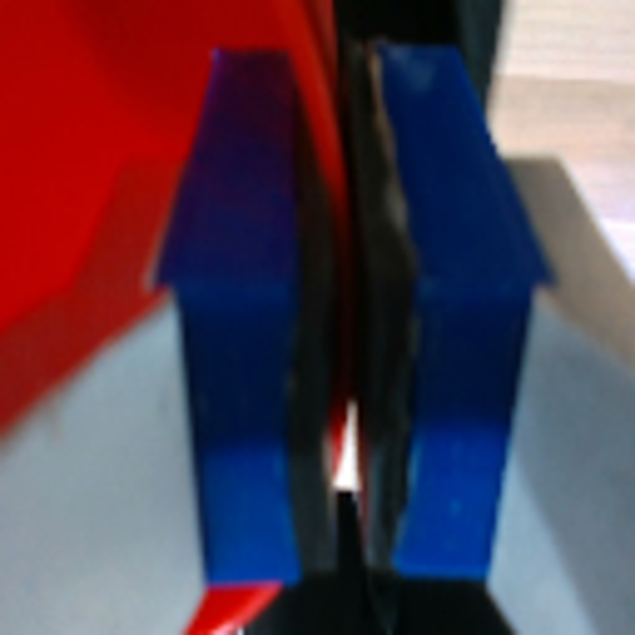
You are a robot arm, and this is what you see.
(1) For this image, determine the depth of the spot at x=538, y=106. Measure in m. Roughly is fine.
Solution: The camera is 0.36 m from the spot at x=538, y=106.
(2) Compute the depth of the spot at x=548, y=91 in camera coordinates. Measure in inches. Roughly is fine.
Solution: Maybe 14 in.
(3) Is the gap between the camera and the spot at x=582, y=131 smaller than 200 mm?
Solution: no
